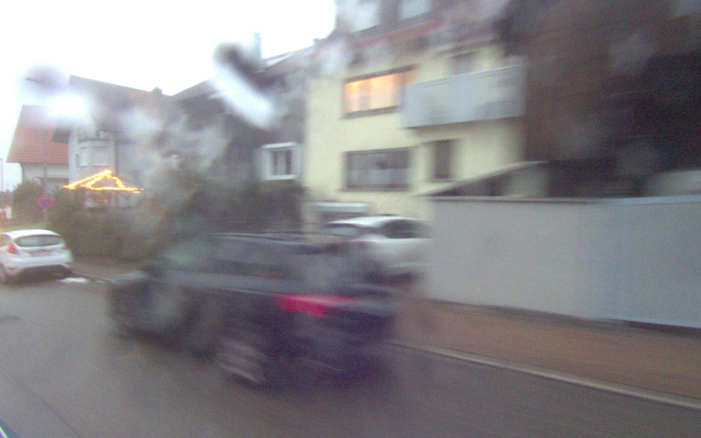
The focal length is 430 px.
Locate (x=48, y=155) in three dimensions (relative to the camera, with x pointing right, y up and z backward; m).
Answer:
(-28.46, 5.84, -40.29)

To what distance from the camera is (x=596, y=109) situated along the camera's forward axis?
19.9 ft

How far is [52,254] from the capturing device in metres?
12.4

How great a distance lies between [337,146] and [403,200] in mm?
3446

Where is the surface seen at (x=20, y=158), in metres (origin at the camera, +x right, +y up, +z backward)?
(-30.34, 5.36, -39.21)

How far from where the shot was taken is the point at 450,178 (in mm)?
11573

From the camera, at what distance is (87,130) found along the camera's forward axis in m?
31.7

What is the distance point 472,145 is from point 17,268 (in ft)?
41.8

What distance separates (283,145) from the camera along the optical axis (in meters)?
17.2

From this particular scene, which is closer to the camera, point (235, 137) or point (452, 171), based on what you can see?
point (452, 171)

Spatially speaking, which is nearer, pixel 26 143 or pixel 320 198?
pixel 320 198

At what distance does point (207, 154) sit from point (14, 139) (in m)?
34.2

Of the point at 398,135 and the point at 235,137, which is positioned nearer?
the point at 398,135

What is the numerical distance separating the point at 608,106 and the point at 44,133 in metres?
49.1

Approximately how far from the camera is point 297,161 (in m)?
16.8

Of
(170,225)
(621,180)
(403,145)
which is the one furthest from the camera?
(403,145)

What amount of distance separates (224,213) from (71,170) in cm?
2761

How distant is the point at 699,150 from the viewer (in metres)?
9.36

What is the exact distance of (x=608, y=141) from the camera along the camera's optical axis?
236 inches

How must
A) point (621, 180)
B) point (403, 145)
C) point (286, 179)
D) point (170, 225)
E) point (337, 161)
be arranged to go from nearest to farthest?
1. point (621, 180)
2. point (170, 225)
3. point (403, 145)
4. point (337, 161)
5. point (286, 179)

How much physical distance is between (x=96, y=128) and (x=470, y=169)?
29.7 meters

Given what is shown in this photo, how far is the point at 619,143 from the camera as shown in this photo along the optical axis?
19.5ft

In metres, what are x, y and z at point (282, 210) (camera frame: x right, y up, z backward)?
(-2.47, 0.32, -15.70)
